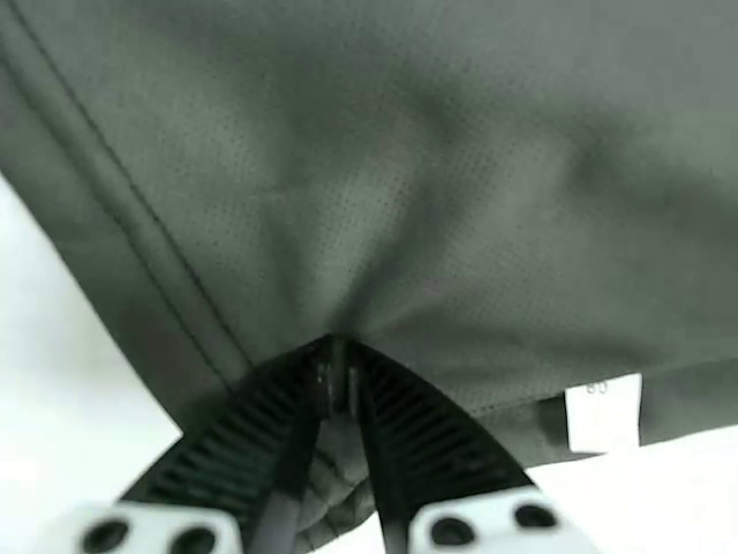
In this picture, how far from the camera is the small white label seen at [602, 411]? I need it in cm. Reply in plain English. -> The camera is 13.7 cm from the small white label seen at [602, 411].
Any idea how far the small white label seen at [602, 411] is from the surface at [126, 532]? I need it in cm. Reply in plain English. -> Approximately 11.5 cm.
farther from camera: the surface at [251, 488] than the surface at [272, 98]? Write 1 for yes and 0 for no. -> 0
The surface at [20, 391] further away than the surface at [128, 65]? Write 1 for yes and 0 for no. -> 1
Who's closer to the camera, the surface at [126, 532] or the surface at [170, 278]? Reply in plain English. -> That's the surface at [126, 532].
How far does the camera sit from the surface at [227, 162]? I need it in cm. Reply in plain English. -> 10.9 cm from the camera.
